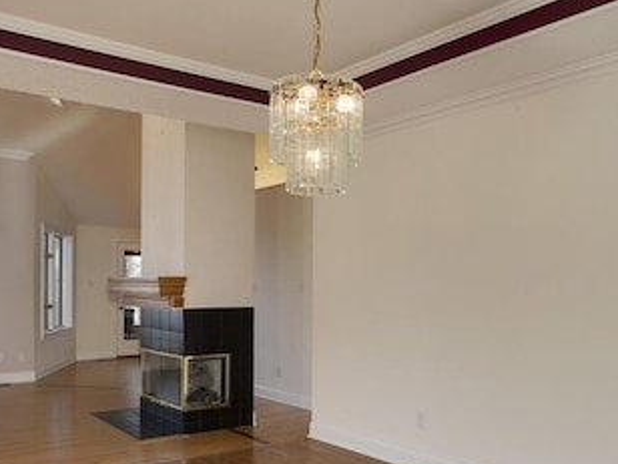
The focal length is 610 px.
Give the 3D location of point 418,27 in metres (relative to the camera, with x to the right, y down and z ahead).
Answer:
(0.63, -1.18, 3.63)

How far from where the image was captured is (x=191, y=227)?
586 cm

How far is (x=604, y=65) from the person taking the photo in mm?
3548

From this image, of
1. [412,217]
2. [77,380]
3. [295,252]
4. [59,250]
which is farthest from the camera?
[59,250]

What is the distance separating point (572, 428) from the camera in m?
3.53

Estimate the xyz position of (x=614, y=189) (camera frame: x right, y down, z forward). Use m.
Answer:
(1.72, -0.23, 3.48)

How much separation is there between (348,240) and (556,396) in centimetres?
215

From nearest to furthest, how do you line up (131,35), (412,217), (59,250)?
(131,35), (412,217), (59,250)

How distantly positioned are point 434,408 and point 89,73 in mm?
3233

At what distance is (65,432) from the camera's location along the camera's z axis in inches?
214

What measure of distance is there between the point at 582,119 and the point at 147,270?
440 cm

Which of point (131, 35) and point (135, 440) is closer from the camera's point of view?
point (131, 35)

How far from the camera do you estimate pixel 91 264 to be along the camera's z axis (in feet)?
35.3

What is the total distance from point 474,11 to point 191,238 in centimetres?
341

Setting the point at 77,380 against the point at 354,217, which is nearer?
the point at 354,217

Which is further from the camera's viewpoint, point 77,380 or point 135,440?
point 77,380

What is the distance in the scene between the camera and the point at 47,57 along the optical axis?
11.9 ft

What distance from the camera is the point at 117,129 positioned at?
7.83m

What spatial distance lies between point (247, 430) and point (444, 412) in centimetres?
216

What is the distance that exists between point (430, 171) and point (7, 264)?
621cm

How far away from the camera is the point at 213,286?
19.4 ft

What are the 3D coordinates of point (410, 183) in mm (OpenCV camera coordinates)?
(768, -356, 4686)

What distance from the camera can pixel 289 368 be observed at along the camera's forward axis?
22.7ft
